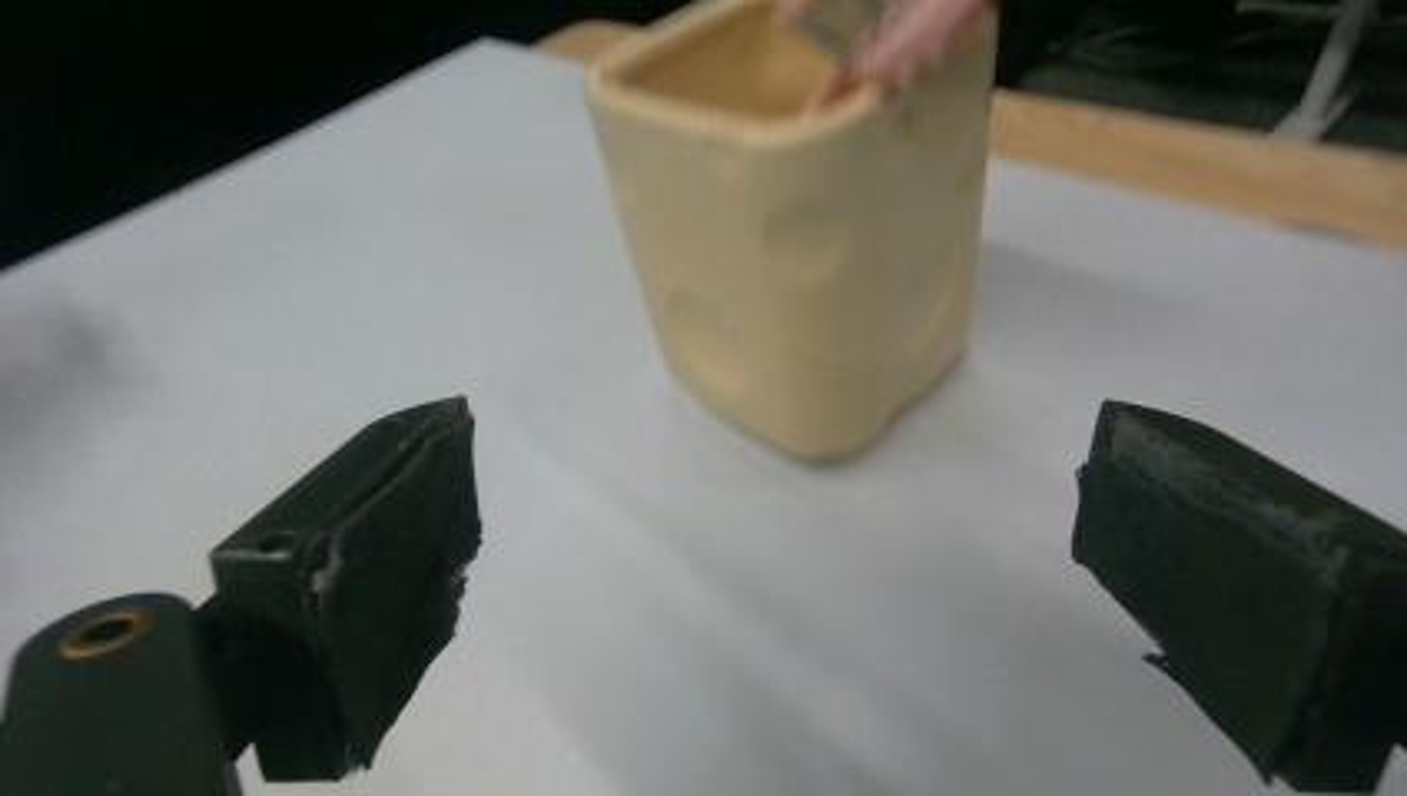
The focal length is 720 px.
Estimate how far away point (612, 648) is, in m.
0.191
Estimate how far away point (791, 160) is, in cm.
14.4
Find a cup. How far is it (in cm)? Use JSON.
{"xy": [798, 217], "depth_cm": 15.4}
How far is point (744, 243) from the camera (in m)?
0.163
